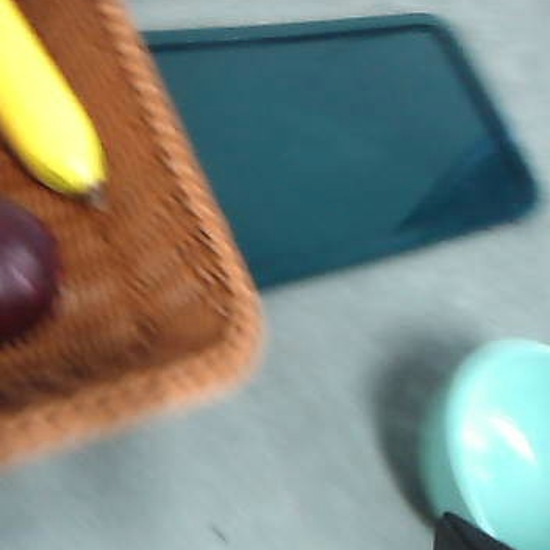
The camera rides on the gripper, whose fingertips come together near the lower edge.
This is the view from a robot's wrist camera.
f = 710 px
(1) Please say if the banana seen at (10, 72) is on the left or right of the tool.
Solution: Left
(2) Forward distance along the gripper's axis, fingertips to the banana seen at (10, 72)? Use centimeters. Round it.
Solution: 23 cm
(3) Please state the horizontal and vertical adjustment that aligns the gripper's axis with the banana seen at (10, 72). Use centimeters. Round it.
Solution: Left: 9 cm and up: 8 cm
